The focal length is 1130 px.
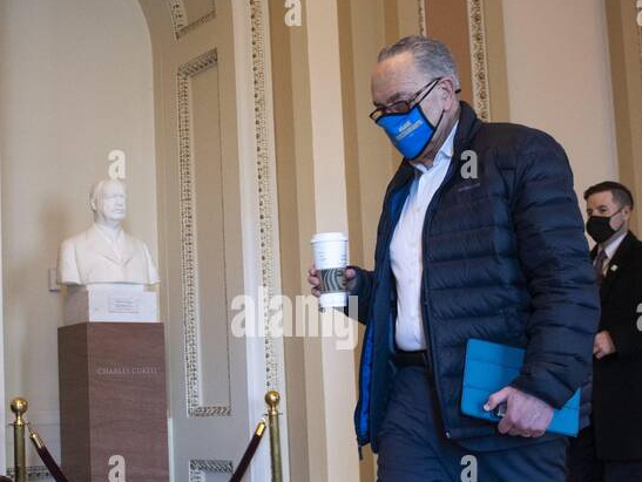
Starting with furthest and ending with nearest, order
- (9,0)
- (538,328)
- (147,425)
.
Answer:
1. (9,0)
2. (147,425)
3. (538,328)

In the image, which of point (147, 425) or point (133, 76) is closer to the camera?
point (147, 425)

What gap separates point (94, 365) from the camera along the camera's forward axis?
19.5 feet

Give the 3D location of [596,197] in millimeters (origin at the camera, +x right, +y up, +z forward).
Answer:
(1106, 168, 4628)

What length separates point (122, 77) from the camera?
24.7 ft

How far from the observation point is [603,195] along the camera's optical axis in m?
4.61

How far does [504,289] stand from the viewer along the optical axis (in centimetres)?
250

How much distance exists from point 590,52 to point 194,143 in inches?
111

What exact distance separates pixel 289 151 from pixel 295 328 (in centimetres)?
102

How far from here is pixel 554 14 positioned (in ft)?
25.7

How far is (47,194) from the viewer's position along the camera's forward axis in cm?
713

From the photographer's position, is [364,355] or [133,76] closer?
[364,355]

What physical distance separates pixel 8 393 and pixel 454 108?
4674mm

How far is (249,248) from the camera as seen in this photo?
6621 mm

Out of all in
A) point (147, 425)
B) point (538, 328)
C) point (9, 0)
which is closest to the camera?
point (538, 328)

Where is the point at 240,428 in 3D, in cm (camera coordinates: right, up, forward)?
(-47, -109, 648)

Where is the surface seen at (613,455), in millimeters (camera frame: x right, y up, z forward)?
(1102, -809, 4235)

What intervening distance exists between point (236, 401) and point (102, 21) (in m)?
2.71

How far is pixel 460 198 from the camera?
2.58 m

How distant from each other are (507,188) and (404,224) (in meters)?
0.27

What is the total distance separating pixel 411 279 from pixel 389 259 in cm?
9

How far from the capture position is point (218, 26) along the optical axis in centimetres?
702
